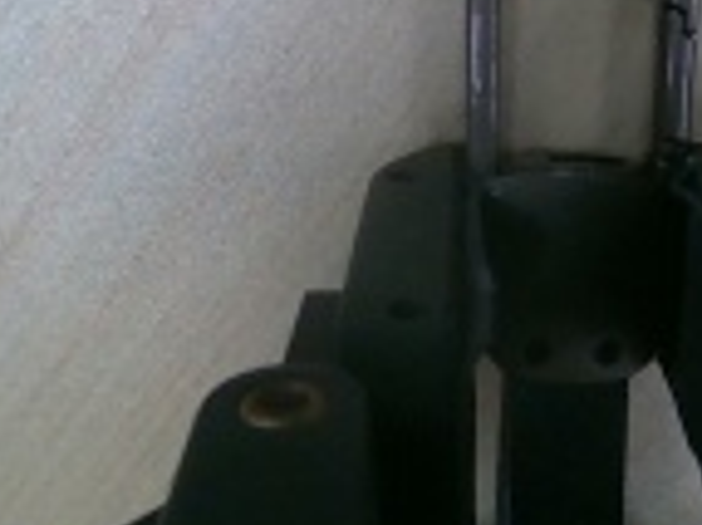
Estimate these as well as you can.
1. Tell me the distance from the camera to the dark key fob located at (557,316). I need it in m. Digits only.
0.087
2. Tell me the distance from the camera to pixel (272,159). I need it in m. Digits only.
0.107
3. Tell me the distance from the camera to pixel (616,120). I need it in m. Digits only.
0.097
4. Tell me the distance from the camera to pixel (670,399). I need it in m. Digits only.
0.097
5. Tell me the distance from the camera to pixel (223,61). I need it in m. Digits only.
0.104
6. Tell me the distance from the camera to pixel (557,257). I need it in m. Digits only.
0.086
7. What is the depth value of pixel (665,174), in m? Digits only.
0.087
